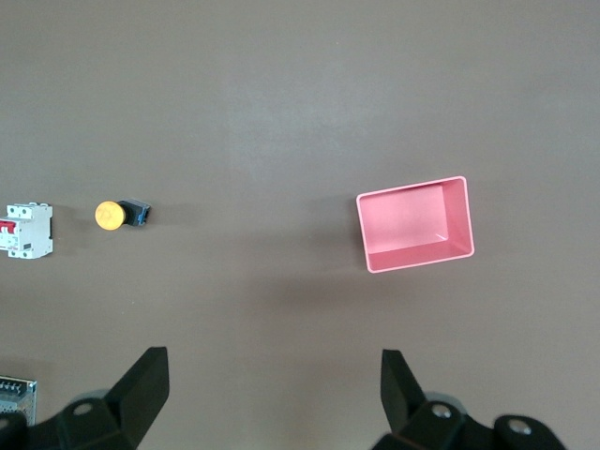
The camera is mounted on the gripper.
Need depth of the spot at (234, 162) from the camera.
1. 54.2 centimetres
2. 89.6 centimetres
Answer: 1
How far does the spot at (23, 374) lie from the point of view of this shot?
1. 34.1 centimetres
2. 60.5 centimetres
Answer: 2
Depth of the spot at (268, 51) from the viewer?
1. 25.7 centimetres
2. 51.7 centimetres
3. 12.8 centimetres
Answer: 2
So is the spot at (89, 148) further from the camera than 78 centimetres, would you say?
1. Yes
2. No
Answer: 2
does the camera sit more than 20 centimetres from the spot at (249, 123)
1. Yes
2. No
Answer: 1
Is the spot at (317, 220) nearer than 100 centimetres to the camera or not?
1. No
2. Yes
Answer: 2
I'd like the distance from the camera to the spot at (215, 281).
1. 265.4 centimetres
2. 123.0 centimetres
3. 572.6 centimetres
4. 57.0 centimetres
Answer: 4
